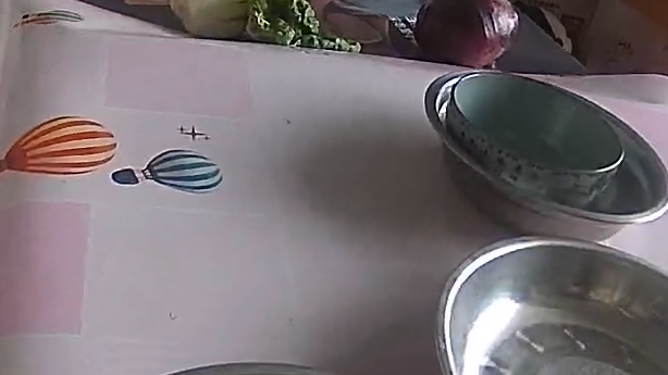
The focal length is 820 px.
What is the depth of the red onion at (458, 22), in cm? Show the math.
Physical size ≈ 8.6 cm
Opposite edges: (425, 4), (505, 48)
Size in the image = √((505 - 425)² + (48 - 4)²) = 91 px
Depth = focal length · physical size / size in the image = 820 · 8.6 / 91 = 77.5 cm
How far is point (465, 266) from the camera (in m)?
0.39
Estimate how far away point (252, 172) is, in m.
0.48
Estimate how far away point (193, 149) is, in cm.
48.9
